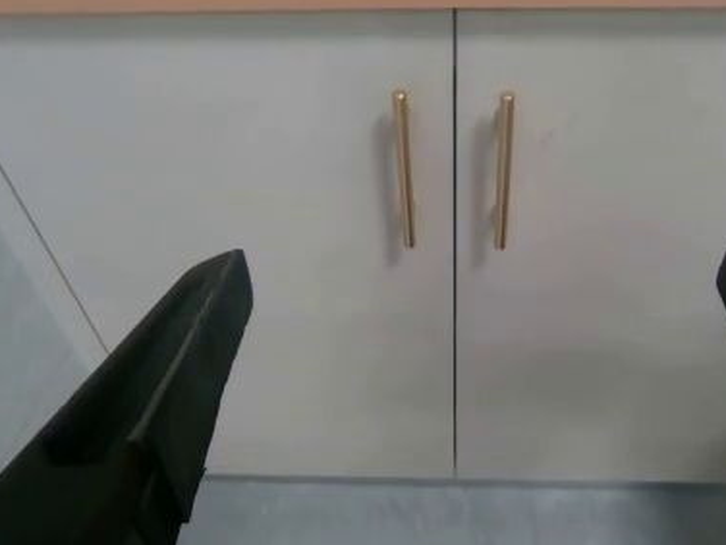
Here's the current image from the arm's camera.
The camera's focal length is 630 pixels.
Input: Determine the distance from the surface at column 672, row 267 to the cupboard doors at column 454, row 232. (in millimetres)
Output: 221
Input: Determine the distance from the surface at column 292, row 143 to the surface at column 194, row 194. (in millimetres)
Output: 111
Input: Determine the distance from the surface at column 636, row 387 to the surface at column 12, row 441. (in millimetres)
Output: 685
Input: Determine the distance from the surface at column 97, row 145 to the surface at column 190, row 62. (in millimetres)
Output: 126
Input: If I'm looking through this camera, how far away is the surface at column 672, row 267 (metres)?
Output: 0.592
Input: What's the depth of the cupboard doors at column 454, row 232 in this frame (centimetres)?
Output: 59.6
